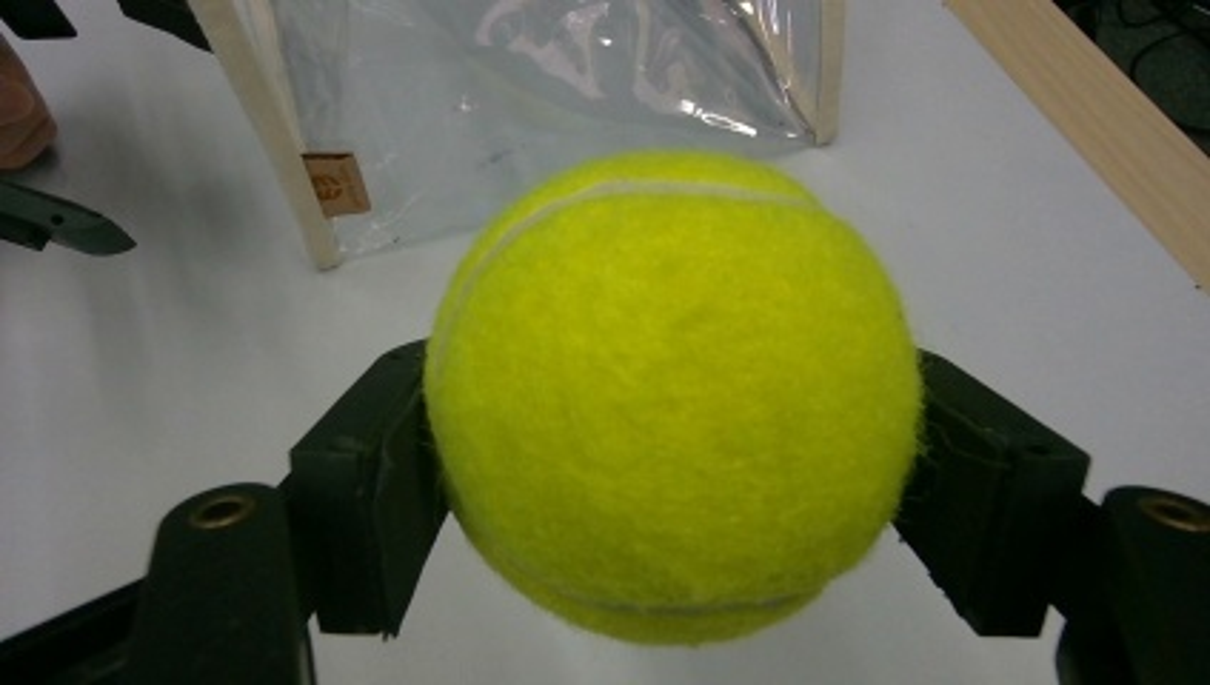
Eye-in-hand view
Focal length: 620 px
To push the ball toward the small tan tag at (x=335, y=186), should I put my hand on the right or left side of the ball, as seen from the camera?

Right.

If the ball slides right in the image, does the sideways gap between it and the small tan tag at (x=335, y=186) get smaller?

No.

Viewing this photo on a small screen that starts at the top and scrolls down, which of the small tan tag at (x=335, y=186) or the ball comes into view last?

The ball.

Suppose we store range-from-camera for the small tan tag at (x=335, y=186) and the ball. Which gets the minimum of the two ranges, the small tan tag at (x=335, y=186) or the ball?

The ball.

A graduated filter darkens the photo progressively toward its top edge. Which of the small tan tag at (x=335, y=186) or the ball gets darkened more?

The small tan tag.

